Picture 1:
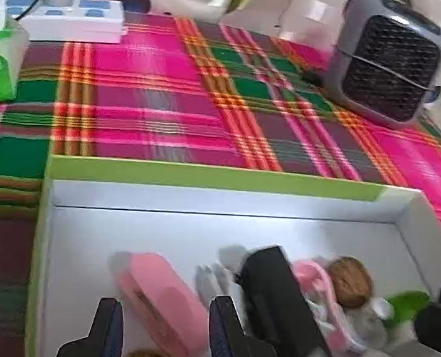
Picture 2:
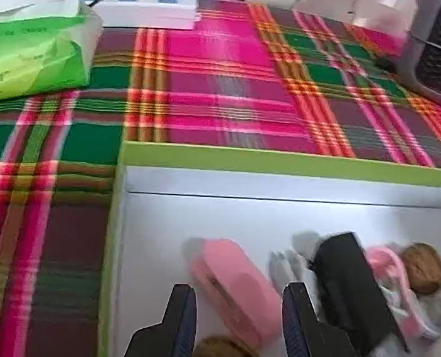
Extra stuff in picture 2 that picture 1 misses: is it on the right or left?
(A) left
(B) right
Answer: A
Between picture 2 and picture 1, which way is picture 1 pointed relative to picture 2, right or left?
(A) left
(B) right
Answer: B
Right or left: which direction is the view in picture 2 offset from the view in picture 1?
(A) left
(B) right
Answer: A
